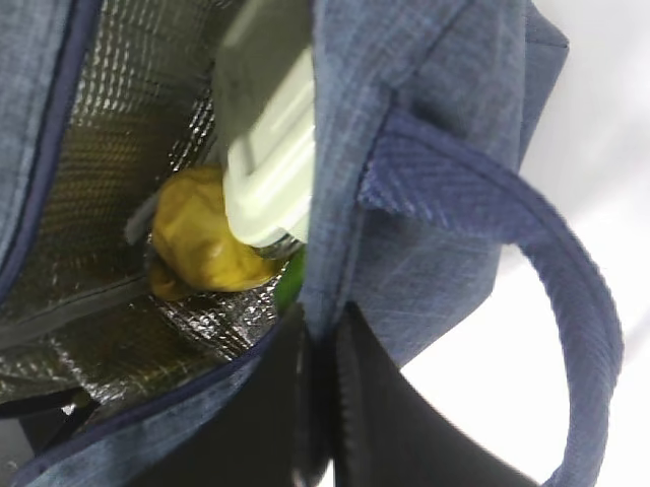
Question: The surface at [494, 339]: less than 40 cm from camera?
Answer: Yep

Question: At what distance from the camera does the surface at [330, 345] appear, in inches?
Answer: It's 3.9 in away.

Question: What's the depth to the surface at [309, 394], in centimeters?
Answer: Maybe 8.6 cm.

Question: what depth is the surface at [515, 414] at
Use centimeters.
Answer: The depth is 24.3 cm.

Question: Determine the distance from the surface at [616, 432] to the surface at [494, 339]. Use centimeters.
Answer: roughly 6.3 cm

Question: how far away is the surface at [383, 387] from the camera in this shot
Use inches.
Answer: The camera is 3.2 in from the surface at [383, 387].

